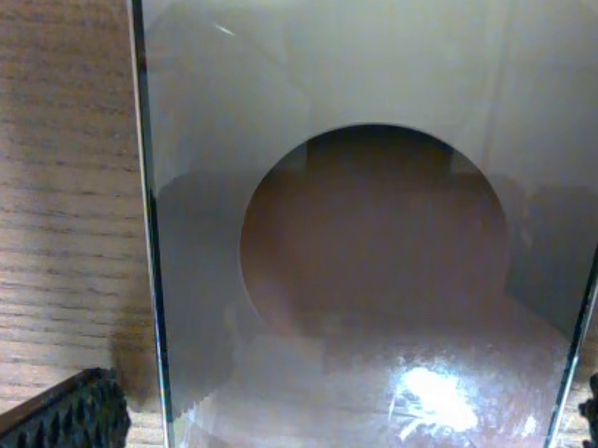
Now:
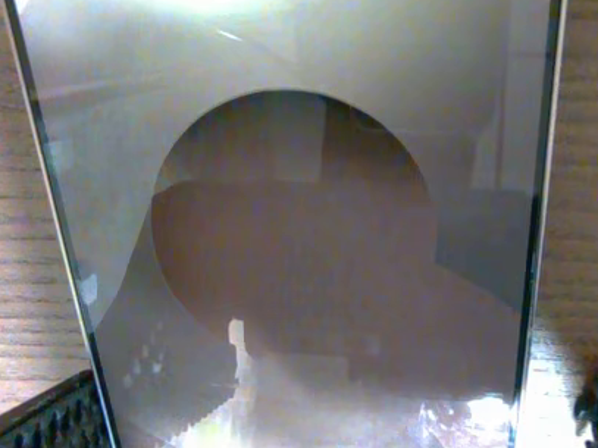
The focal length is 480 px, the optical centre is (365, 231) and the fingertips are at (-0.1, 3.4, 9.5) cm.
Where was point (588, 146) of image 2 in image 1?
out of view
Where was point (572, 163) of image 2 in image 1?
out of view
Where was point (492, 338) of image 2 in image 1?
[544, 358]
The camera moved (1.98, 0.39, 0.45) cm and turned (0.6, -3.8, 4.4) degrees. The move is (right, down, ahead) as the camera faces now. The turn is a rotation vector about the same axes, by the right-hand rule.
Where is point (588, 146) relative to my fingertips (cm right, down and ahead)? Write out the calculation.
Same point in image 1: out of view, so can't triangulate
Estimated depth ≈ 7.9 cm
Right of the camera = (x − centre x) × depth ÷ focal length = (588 − 365) × 7.9 ÷ 480 = 3.7 cm
Down from the camera = (y − centre y) × depth ÷ focal length = (146 − 231) × 7.9 ÷ 480 = -1.4 cm
Offset = (right, down, depth) − fingertips = (3.7, -1.4, 7.9) − (-0.1, 3.4, 9.5) = (3.8, -4.8, -1.6) cm
Between the fingers? no
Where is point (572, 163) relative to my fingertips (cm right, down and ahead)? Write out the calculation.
Same point in image 1: out of view, so can't triangulate
Estimated depth ≈ 8.1 cm
Right of the camera = (x − centre x) × depth ÷ focal length = (572 − 365) × 8.1 ÷ 480 = 3.5 cm
Down from the camera = (y − centre y) × depth ÷ focal length = (163 − 231) × 8.1 ÷ 480 = -1.1 cm
Offset = (right, down, depth) − fingertips = (3.5, -1.1, 8.1) − (-0.1, 3.4, 9.5) = (3.6, -4.5, -1.4) cm
Between the fingers? no
